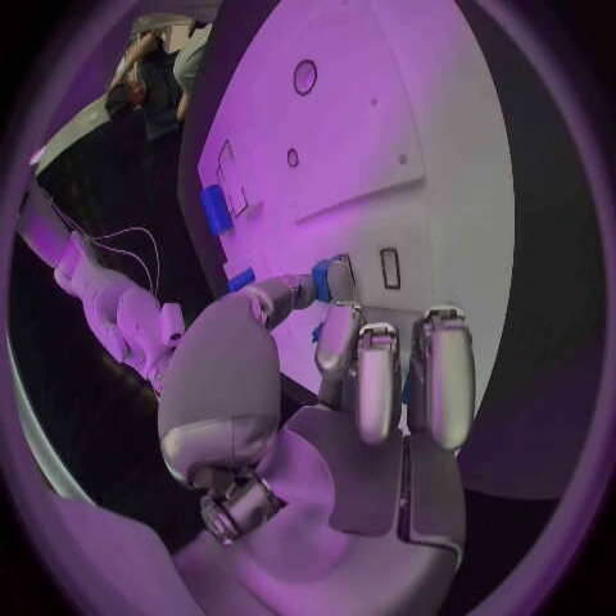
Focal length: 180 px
Who is nearer to the camera, pixel x=257, y=257 or pixel x=359, y=157?
pixel x=359, y=157

Who is nearer to the camera, pixel x=327, y=153 or pixel x=281, y=234?
pixel x=327, y=153

Who is nearer to the camera, pixel x=225, y=132 or pixel x=361, y=181?
pixel x=361, y=181

Say the depth of pixel x=309, y=157. Measure in cm. Number only.
10.9

